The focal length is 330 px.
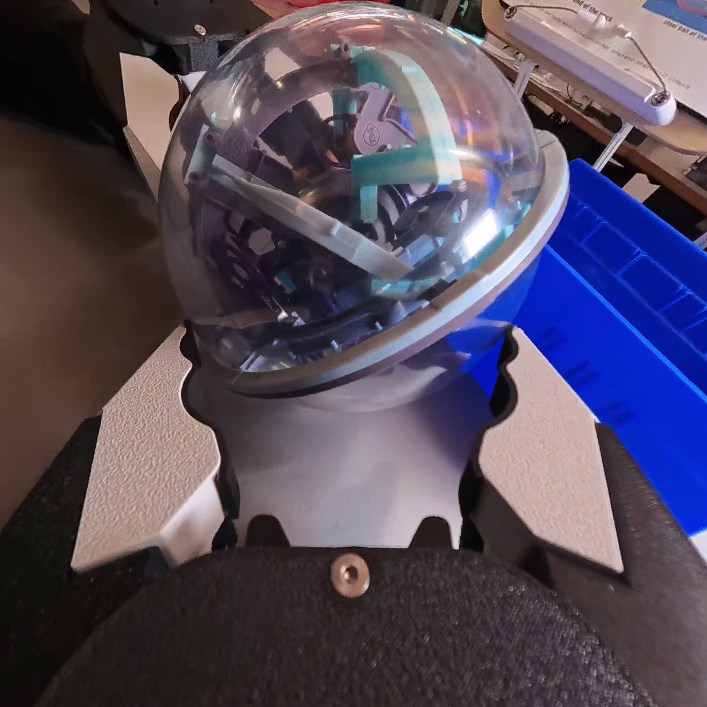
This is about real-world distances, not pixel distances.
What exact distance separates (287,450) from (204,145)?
0.439ft

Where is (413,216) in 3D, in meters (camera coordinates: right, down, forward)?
(0.017, -0.037, 0.088)

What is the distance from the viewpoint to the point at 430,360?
0.102 metres

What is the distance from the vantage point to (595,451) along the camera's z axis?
0.075 m

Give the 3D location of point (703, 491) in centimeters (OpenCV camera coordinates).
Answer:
(15.1, 5.9, 14.3)

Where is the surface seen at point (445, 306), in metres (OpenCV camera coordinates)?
(0.023, -0.012, 0.082)

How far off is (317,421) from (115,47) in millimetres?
214

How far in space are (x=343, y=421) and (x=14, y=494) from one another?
5.47 inches

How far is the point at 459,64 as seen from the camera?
0.094 meters

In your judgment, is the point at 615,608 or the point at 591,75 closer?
the point at 615,608

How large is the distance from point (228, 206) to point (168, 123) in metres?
0.111

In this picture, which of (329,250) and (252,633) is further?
(329,250)

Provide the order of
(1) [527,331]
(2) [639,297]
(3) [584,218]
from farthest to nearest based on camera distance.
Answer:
(3) [584,218]
(2) [639,297]
(1) [527,331]

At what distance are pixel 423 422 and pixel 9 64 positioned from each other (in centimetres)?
37.5

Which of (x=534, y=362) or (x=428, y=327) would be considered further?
(x=534, y=362)

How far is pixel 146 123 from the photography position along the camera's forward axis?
0.157m

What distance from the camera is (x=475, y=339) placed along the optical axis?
10.8cm

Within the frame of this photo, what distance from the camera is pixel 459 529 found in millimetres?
175

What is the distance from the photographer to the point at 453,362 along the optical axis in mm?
112

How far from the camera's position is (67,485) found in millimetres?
67

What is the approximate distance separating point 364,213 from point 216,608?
89mm

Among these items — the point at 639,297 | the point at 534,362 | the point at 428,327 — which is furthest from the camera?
the point at 639,297

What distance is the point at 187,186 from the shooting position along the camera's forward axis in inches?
4.05
